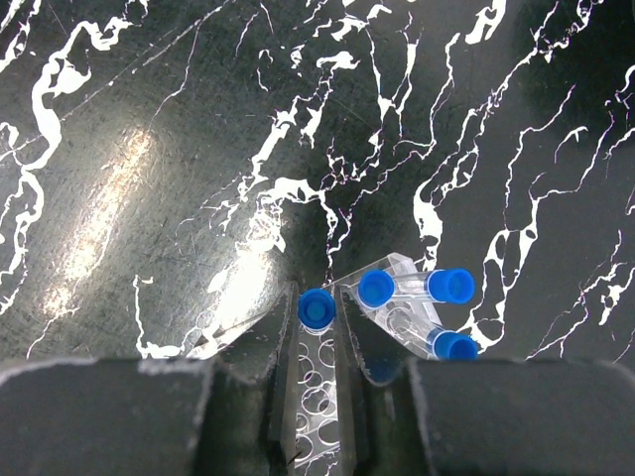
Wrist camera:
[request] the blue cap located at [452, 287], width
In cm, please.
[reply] 1.2 centimeters
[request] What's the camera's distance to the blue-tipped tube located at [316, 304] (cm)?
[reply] 13.4 centimeters
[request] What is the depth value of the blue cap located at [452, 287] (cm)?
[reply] 14.3 centimeters
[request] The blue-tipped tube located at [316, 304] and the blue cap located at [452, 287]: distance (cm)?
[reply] 5.1 centimeters
